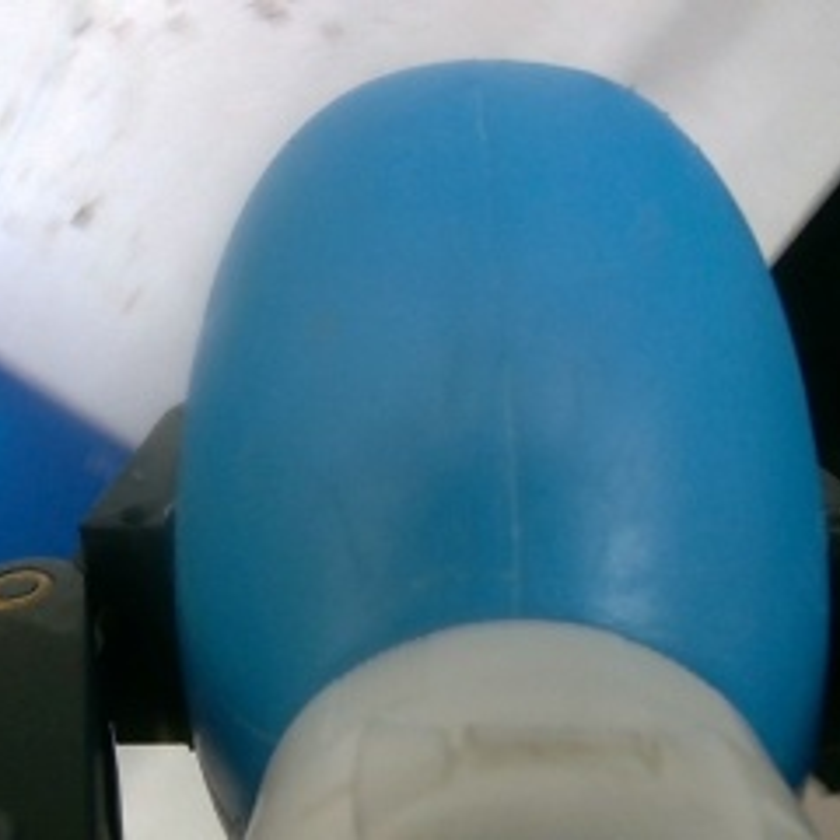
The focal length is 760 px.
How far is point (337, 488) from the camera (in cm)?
6.5
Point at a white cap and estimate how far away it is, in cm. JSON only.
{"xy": [516, 729], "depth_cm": 5.1}
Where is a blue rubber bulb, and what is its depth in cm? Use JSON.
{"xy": [502, 439], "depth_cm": 6.4}
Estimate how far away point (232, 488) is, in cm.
7.0
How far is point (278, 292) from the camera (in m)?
0.074
